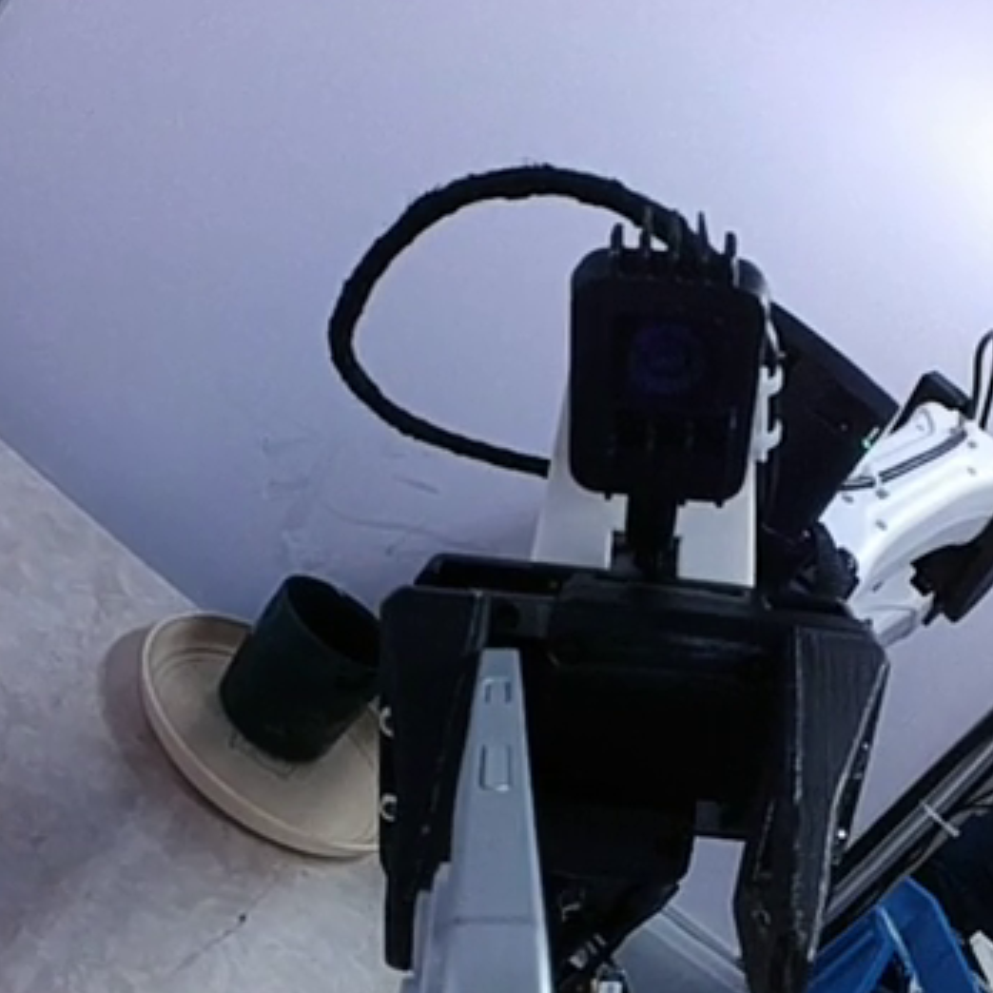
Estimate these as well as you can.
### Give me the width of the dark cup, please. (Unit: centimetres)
8.0 cm

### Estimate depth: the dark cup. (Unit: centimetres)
58.6 cm

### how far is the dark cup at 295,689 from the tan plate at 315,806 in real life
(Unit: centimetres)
7.3 cm

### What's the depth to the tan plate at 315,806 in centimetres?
59.6 cm

